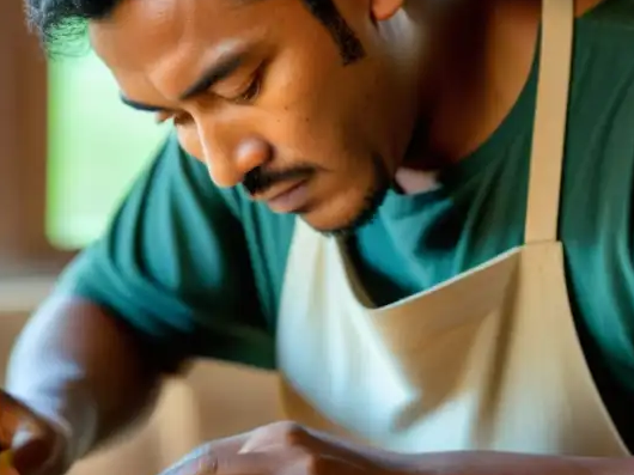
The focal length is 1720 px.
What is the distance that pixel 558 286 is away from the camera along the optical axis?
170 centimetres

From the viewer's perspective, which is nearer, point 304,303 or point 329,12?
point 329,12

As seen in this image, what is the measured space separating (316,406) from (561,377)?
0.38m

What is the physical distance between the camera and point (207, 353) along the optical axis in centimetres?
219

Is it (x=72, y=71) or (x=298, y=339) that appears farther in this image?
(x=72, y=71)

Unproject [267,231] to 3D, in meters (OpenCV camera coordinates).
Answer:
(-0.06, -0.01, 2.06)

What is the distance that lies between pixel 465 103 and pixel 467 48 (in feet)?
0.18

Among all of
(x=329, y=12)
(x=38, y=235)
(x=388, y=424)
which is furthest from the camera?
(x=38, y=235)

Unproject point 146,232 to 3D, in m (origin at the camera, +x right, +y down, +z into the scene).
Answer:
(-0.21, -0.01, 2.12)

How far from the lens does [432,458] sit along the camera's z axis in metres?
1.43

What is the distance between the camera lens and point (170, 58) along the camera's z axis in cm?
152

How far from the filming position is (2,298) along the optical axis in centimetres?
350

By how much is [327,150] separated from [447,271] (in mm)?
274

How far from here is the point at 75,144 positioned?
12.4 ft

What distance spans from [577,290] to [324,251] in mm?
350

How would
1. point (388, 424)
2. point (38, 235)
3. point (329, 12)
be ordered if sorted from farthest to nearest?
point (38, 235) → point (388, 424) → point (329, 12)

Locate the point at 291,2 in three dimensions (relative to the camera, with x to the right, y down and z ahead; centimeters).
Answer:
(-2, -21, 155)

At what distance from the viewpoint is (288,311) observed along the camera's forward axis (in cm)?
202

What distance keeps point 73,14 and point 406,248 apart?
1.59 feet

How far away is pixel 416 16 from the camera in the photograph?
5.72 feet

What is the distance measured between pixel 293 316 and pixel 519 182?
38cm

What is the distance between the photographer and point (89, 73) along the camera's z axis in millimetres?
3794
